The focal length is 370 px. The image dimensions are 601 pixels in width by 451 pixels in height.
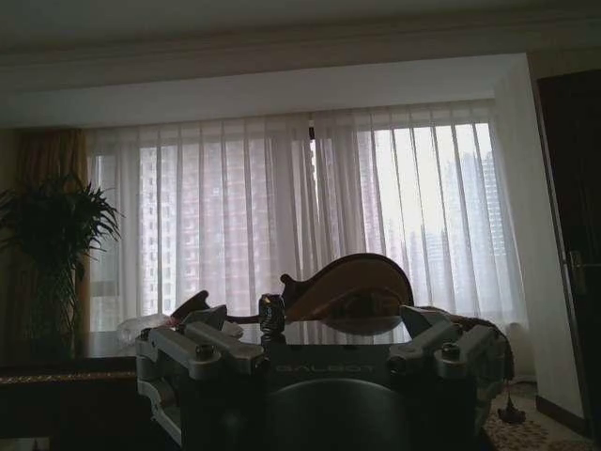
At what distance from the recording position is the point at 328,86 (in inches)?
97.30

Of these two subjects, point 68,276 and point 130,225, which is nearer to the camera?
point 68,276

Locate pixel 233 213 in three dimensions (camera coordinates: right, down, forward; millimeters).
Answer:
(-520, -115, 2996)

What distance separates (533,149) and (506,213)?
0.90m

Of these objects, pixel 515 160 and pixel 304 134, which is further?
pixel 304 134

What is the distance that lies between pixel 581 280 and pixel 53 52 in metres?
3.28

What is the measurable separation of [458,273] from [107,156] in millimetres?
3047

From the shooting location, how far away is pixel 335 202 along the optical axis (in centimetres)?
300.0

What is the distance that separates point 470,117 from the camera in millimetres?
3026

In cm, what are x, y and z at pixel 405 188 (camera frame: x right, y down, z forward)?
(87.5, -32.0, 297.8)

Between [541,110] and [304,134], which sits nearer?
[541,110]

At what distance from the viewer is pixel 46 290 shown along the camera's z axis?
222.8cm

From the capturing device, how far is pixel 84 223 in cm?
229.8

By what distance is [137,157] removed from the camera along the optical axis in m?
3.10

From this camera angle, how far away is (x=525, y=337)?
279.8cm

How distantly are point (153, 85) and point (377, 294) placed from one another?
6.097 ft

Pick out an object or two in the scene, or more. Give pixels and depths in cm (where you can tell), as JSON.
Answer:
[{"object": "cup", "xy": [270, 313], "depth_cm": 91.3}, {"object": "wad", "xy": [142, 325]}]

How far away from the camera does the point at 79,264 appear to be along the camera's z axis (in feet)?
8.00
